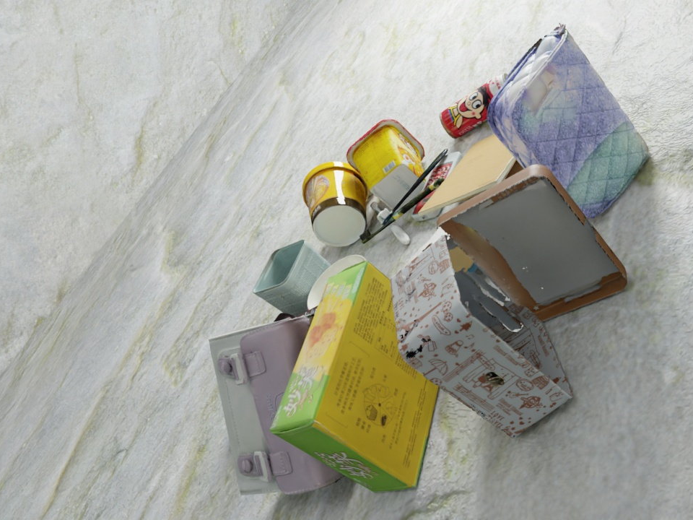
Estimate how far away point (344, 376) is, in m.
0.708
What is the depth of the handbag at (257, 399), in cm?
79.6
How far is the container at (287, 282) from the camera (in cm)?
105.1
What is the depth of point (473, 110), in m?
1.096
